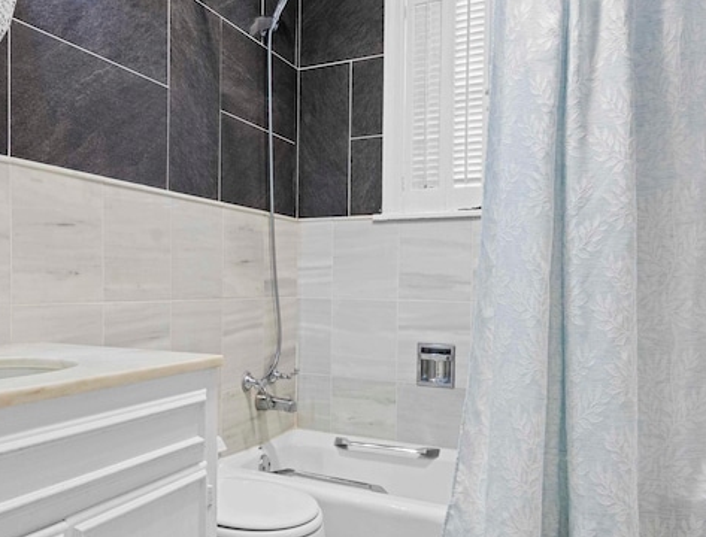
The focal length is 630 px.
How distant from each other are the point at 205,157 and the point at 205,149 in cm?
3

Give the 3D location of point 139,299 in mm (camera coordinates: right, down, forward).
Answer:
(-592, 85, 1702)

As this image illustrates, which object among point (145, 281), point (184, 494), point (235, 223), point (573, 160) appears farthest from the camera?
point (235, 223)

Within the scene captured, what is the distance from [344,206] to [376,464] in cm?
99

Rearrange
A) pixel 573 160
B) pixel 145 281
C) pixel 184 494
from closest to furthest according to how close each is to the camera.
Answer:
1. pixel 184 494
2. pixel 573 160
3. pixel 145 281

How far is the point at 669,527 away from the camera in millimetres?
1496

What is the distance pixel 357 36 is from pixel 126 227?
1321 mm

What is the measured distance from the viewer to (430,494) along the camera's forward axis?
230 cm

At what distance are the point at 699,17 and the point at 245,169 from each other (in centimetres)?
141

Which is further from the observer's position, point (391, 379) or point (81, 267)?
point (391, 379)

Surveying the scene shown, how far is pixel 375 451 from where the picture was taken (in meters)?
2.38

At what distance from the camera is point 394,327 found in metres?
2.42

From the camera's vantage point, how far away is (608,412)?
1399 mm

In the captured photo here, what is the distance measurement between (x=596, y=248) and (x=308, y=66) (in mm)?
1575

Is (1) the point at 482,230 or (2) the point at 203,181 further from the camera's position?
(2) the point at 203,181

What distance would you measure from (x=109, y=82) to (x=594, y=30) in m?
1.20

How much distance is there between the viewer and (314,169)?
8.40 feet

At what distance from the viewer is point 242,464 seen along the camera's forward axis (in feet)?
7.07

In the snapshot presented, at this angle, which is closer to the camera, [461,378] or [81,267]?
[81,267]

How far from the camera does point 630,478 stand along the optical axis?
139 cm

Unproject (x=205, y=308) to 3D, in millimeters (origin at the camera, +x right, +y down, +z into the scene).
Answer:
(-475, 127, 1989)

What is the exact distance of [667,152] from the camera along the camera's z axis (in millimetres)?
1498

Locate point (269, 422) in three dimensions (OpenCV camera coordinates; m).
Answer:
(-0.32, 0.59, 2.40)
